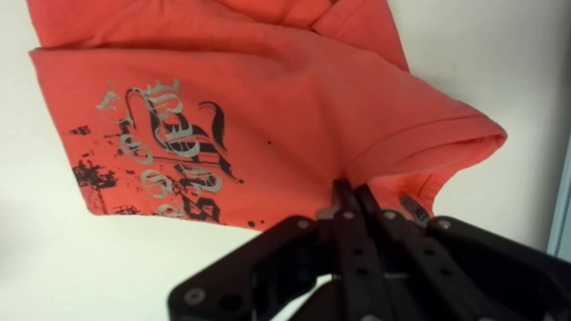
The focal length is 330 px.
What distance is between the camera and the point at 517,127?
0.263m

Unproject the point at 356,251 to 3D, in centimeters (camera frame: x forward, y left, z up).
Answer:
(9.7, -2.1, -2.7)

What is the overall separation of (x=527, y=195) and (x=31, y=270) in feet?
1.508

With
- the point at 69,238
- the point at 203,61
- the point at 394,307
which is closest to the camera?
the point at 394,307

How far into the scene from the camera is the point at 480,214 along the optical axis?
0.951 ft

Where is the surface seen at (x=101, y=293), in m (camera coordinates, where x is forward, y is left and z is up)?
(0.323, 0.182, -0.130)

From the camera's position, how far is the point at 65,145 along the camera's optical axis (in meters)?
0.249

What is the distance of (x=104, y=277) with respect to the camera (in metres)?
0.316

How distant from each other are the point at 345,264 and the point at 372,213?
4.4 cm

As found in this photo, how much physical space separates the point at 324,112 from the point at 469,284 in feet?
0.419

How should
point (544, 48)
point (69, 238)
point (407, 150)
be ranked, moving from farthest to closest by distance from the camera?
point (69, 238), point (544, 48), point (407, 150)

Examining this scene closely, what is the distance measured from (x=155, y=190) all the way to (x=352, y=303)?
0.700ft

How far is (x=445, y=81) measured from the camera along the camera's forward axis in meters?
0.251

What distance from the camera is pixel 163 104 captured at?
226mm

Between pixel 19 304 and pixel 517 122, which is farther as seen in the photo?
pixel 19 304

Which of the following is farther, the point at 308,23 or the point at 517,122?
the point at 517,122

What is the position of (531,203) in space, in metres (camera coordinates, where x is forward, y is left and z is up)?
(0.286, -0.213, -0.037)

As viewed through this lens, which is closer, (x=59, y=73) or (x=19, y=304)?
(x=59, y=73)

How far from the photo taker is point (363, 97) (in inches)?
7.44

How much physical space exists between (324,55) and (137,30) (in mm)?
133

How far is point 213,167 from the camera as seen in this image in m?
0.230

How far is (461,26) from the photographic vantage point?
23.8 cm

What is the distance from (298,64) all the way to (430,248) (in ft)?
0.470
